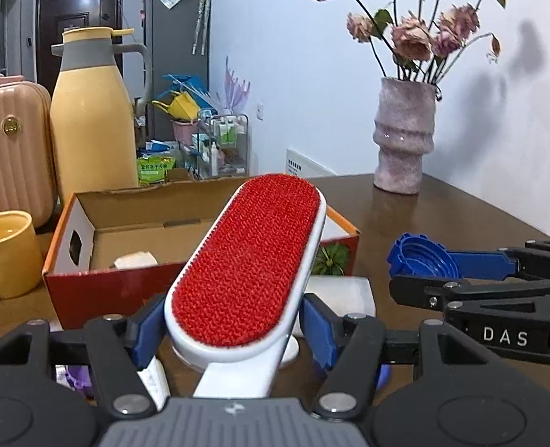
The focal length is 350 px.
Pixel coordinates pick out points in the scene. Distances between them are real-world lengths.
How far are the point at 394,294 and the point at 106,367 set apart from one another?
171 millimetres

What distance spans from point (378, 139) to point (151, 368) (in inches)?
24.96

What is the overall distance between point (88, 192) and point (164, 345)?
0.276 m

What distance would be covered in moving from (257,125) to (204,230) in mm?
1617

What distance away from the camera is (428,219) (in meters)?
0.611

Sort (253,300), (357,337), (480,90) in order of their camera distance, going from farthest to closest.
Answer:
1. (480,90)
2. (253,300)
3. (357,337)

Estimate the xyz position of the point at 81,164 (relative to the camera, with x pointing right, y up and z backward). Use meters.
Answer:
(-0.284, 0.087, -0.462)

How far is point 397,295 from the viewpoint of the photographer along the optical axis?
19.8cm

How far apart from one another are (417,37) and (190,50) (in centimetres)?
274.8

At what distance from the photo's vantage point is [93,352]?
0.249 feet

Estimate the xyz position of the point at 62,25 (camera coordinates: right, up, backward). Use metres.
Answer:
(-2.618, 2.508, -3.335)

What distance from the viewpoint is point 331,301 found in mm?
324

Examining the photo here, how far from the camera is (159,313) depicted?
0.124m

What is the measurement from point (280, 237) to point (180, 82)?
265.9 cm

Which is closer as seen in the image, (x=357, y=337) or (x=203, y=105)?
(x=357, y=337)

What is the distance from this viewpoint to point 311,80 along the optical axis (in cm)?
142.6

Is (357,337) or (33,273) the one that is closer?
(357,337)

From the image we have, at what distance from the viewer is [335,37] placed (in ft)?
3.941

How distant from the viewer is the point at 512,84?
60.5 cm

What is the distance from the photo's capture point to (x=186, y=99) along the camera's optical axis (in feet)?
8.348

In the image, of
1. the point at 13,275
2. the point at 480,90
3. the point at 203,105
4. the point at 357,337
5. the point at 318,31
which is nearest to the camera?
the point at 357,337

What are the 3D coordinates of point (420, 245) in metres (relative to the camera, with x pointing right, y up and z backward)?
(0.100, -0.016, -0.228)

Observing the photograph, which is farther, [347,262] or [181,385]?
[347,262]
